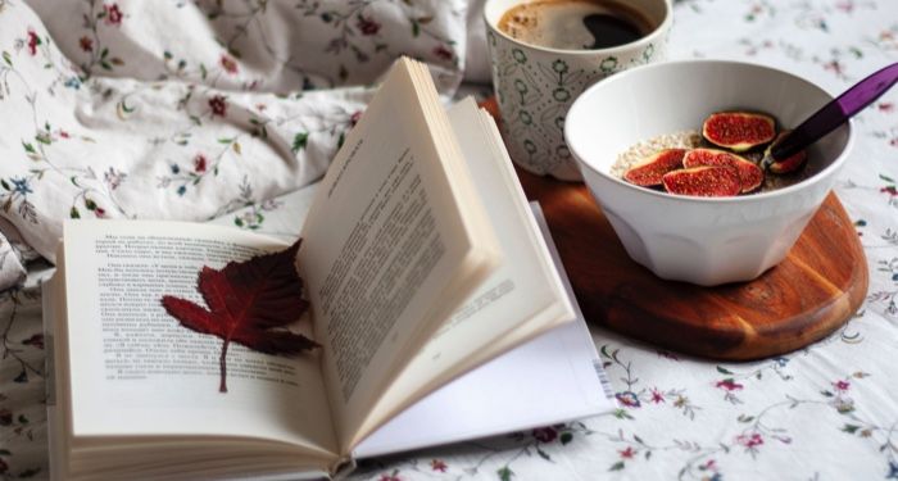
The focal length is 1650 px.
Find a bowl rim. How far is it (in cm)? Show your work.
Position in the image: (693, 198)
Edge pixels: (567, 118), (849, 151)
Span in the image = √((849 − 567)² + (151 − 118)²) = 284 px
Actual span ≈ 13.6 cm
Depth = focal length × actual span ÷ span in the image = 1650 × 13.6 ÷ 284 = 79.0 cm
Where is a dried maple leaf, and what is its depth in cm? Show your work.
Position in the image: (248, 305)
Edge pixels: (172, 316), (304, 300)
Span in the image = √((304 − 172)² + (316 − 300)²) = 133 px
Actual span ≈ 6.5 cm
Depth = focal length × actual span ÷ span in the image = 1650 × 6.5 ÷ 133 = 80.6 cm
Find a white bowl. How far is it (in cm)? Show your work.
Position in the image: (690, 217)
Edge pixels: (567, 114), (813, 212)
Span in the image = √((813 − 567)² + (212 − 114)²) = 265 px
Actual span ≈ 13.3 cm
Depth = focal length × actual span ÷ span in the image = 1650 × 13.3 ÷ 265 = 82.8 cm
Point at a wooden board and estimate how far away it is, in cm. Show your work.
Position in the image: (708, 309)
Edge pixels: (562, 261), (857, 307)
Span in the image = √((857 − 562)² + (307 − 261)²) = 299 px
Actual span ≈ 15.0 cm
Depth = focal length × actual span ÷ span in the image = 1650 × 15.0 ÷ 299 = 82.8 cm
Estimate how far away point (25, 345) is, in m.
0.834
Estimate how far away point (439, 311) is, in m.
0.709
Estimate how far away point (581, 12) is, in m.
0.952
